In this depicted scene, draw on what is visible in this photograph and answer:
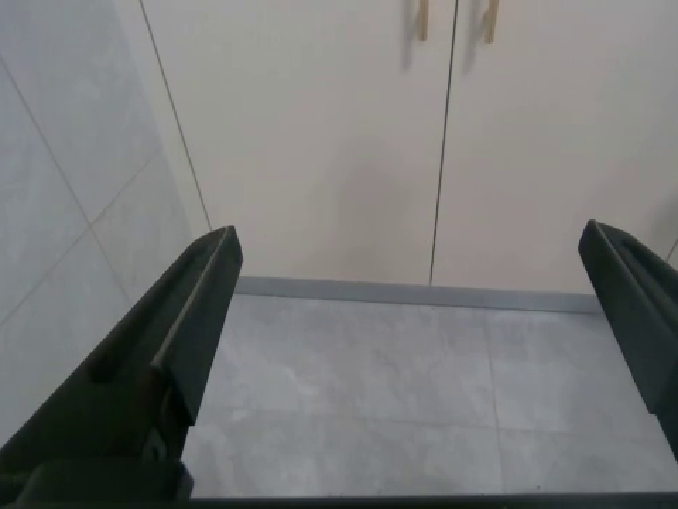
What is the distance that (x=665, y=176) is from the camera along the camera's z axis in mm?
656

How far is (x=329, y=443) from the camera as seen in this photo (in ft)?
2.557

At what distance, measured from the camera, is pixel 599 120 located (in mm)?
615

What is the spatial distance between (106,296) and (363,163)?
39.9 cm

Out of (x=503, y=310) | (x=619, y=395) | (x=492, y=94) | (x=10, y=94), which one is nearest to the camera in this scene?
(x=10, y=94)

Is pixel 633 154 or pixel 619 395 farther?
pixel 619 395

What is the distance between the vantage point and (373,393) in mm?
846

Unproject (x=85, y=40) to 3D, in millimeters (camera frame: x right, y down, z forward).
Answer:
(-286, -243, 547)

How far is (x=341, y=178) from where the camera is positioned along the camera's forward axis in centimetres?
74.0

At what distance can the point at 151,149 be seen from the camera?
2.300ft

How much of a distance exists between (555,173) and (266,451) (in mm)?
647

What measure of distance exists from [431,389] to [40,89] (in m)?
0.724

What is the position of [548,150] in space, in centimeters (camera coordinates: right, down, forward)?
(31.0, -15.4, 65.6)

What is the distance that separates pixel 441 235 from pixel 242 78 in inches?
15.87

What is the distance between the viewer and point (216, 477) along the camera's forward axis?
74.6 centimetres

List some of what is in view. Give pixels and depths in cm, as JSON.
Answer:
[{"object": "floor", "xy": [394, 396], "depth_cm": 83.8}, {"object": "double cabinet doors", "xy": [352, 142], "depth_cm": 69.2}]

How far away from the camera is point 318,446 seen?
77.8cm

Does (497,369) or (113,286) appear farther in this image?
(497,369)
